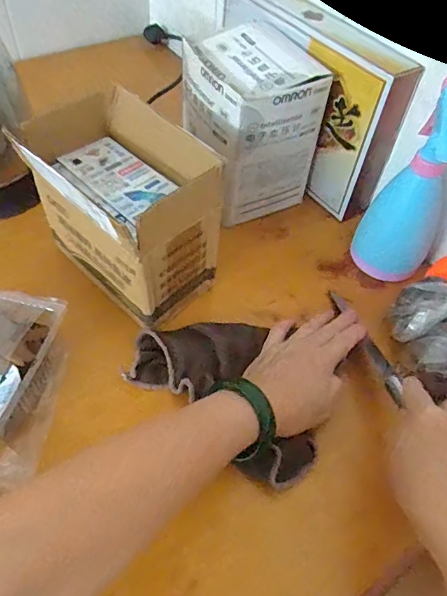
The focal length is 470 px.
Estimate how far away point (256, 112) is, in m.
0.50
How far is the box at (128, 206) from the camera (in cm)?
47.6
